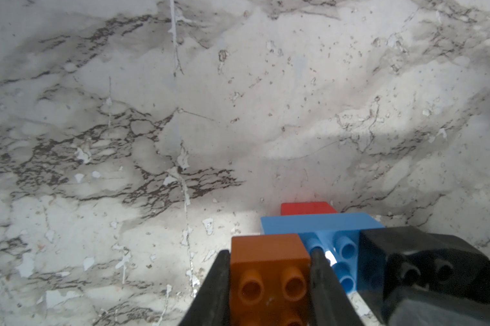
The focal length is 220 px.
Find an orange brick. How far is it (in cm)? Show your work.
Pixel: (270, 259)
Edges: (230, 279), (308, 279)
Apparent span = 308 - 230 = 78 px
True span ~ 2.7 cm
Depth = focal length * true span / apparent span = 220 * 2.7 / 78 = 7.6 cm
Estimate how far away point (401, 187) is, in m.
0.159
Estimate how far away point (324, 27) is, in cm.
14.6
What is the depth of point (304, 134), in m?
0.146
